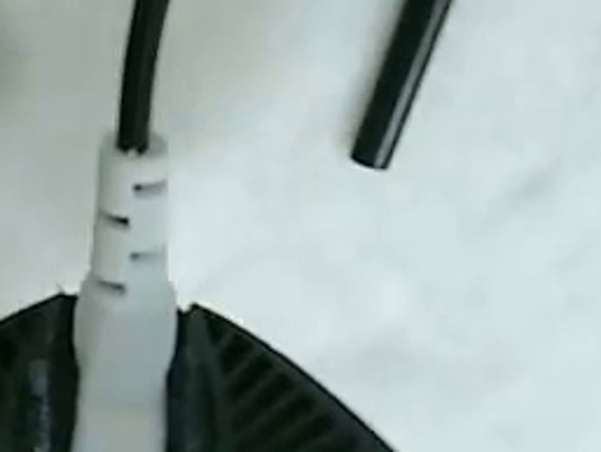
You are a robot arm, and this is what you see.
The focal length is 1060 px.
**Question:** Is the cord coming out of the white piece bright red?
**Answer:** No, the cord is black.

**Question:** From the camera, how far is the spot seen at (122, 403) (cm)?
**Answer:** 12.0

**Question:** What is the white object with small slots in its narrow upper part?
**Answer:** A plug or cable connector

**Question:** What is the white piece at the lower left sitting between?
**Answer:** Two dark gripper fingers

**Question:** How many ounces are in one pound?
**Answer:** 16 ounces

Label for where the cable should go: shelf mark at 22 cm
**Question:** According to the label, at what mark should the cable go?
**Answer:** 22 cm

